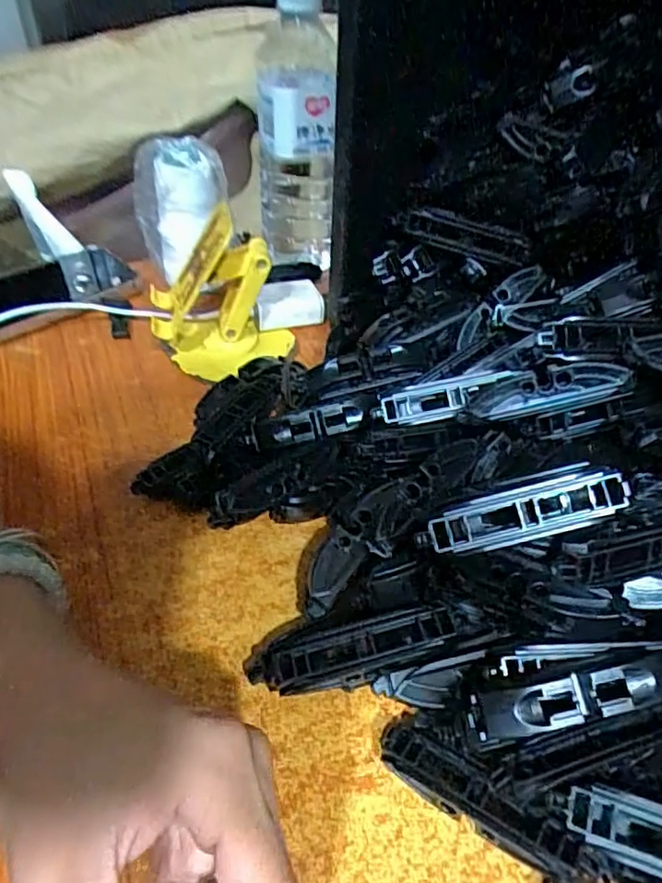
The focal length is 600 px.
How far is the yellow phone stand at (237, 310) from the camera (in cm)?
42.2
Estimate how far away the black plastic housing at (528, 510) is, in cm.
23.1
